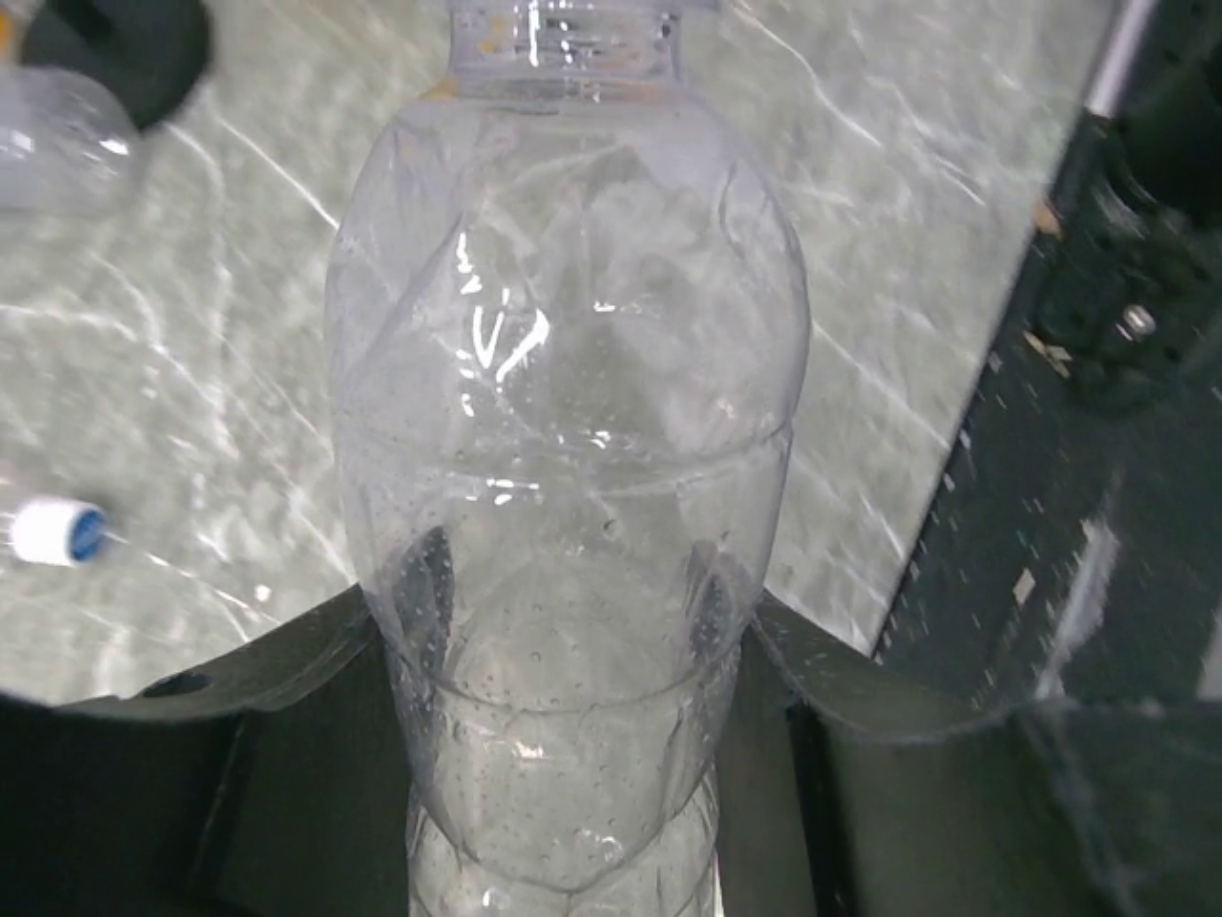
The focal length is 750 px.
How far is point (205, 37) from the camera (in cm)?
40.6
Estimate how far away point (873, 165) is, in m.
0.356
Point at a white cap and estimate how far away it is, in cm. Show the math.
Location: (58, 530)
Endpoints: (57, 497), (57, 564)
Size in pixels = 564 − 497 = 67 px
Physical size ≈ 3.0 cm
Depth = focal length × physical size ÷ size in pixels = 750 × 3.0 ÷ 67 = 33.6 cm
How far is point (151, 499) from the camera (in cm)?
35.6
